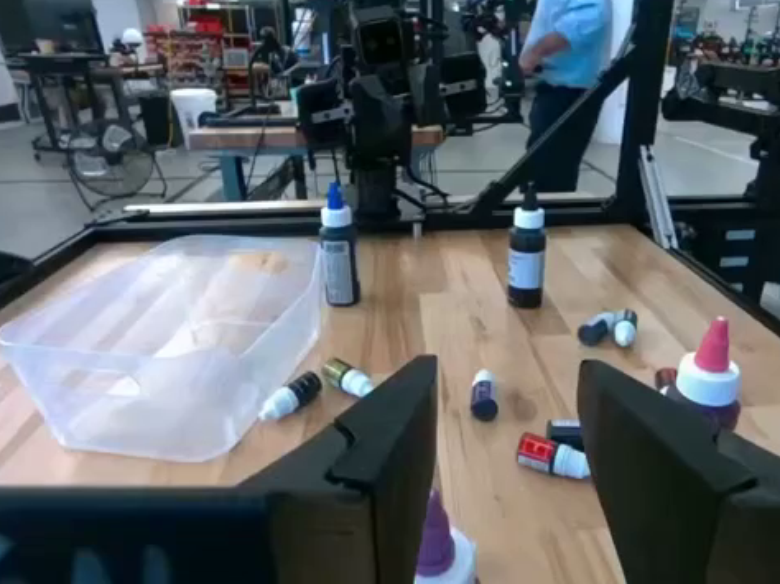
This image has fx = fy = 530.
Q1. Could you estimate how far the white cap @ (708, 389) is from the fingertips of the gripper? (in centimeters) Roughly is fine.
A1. around 19 cm

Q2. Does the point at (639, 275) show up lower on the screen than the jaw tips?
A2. no

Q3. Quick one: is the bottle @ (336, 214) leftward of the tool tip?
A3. yes

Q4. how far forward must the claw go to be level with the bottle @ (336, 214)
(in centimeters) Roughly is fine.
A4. around 40 cm

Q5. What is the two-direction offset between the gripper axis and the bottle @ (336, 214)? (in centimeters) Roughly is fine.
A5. 14 cm left, 5 cm down

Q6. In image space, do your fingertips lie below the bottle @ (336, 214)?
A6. yes

